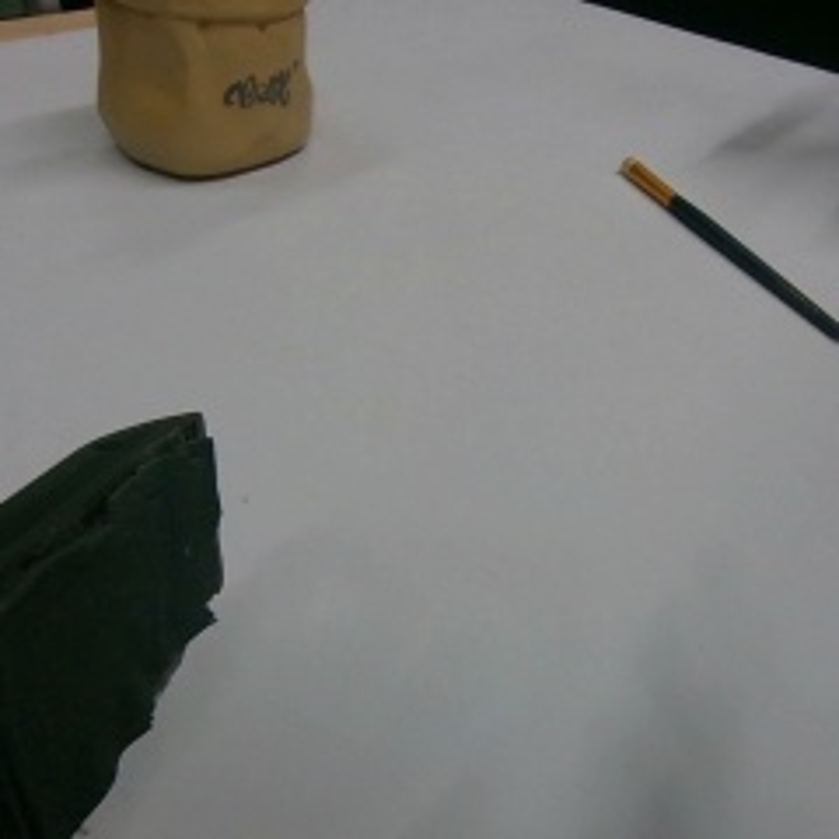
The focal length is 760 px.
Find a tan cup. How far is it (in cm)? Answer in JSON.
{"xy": [204, 82], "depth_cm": 28.1}
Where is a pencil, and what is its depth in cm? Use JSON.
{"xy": [683, 211], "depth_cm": 34.0}
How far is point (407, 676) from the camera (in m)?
0.15
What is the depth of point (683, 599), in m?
0.18
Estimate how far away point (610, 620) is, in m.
0.17
